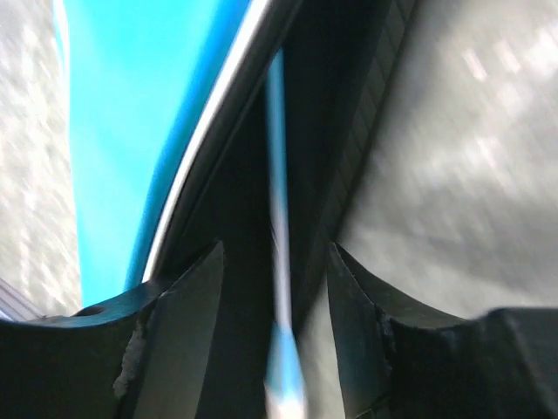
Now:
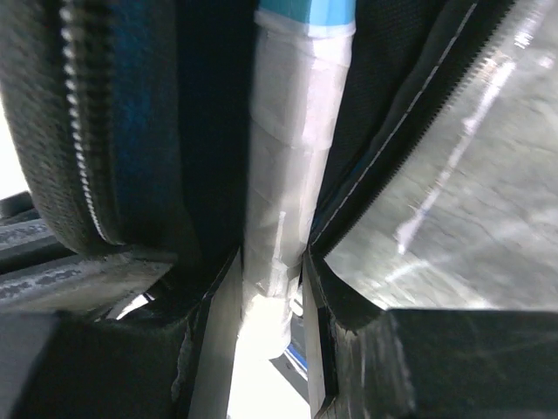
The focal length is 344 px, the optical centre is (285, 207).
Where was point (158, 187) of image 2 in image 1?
moved
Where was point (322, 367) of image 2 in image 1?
on the gripper
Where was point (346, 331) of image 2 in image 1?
on the gripper
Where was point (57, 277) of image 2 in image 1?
out of view
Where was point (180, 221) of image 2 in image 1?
moved
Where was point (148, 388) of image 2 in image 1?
on the gripper
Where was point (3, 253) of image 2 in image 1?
out of view
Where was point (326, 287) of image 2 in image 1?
on the gripper
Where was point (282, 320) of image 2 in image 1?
out of view
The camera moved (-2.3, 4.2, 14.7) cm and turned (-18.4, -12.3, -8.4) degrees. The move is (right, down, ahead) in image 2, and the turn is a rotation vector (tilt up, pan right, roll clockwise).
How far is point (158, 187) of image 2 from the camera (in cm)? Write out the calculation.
In image 1: it moved, so can't triangulate
Depth by eye ≈ 7.4 cm
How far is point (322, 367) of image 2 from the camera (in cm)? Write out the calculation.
In image 1: it moves with the camera, so can't triangulate
Depth by eye ≈ 5.3 cm
